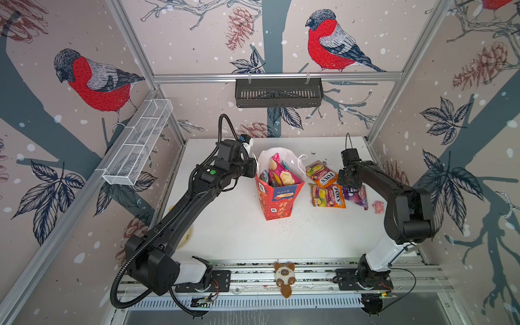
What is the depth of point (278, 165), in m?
0.842
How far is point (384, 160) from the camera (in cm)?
112.4
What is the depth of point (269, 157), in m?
0.869
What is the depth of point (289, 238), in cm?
86.1
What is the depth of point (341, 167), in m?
1.092
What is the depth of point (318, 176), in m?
1.014
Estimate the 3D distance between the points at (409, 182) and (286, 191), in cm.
62.9
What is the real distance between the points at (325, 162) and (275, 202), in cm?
48.3
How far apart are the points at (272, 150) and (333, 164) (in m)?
0.458
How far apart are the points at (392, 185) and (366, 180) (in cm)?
9.9
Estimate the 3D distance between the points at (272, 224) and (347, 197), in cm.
36.5
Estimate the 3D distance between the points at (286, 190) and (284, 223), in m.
0.237
